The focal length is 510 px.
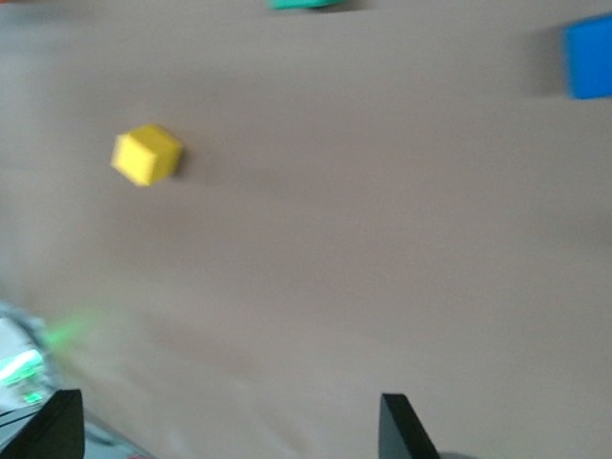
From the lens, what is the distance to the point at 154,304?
77.2 cm

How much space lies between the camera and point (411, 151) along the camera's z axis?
0.478 meters

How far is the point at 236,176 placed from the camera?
0.588 m

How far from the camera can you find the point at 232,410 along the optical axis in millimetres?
789

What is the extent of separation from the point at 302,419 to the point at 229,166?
37.5 cm

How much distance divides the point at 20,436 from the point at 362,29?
0.421m

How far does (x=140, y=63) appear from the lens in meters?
0.586

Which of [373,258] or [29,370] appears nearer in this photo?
[373,258]

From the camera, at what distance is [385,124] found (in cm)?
47.8

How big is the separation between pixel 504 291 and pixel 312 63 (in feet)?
0.934

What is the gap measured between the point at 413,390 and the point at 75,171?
56.0 cm

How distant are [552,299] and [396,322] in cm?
16.2

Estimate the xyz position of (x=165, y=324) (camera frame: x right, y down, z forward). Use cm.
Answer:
(-22.1, 14.8, 77.9)

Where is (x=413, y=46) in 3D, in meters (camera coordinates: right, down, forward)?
(0.091, -0.158, 0.437)

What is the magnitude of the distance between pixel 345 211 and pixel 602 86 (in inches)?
10.22

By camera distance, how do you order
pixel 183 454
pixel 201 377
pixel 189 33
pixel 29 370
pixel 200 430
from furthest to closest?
1. pixel 29 370
2. pixel 183 454
3. pixel 200 430
4. pixel 201 377
5. pixel 189 33

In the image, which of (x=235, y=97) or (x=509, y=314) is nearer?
(x=509, y=314)

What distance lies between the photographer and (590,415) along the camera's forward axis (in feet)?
1.656

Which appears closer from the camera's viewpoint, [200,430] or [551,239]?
[551,239]

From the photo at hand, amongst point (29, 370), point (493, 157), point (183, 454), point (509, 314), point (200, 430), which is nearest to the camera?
point (493, 157)

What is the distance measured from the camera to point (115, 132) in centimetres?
65.5

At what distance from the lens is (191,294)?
0.719 m

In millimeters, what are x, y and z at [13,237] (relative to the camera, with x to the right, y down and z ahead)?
(-545, 16, 902)
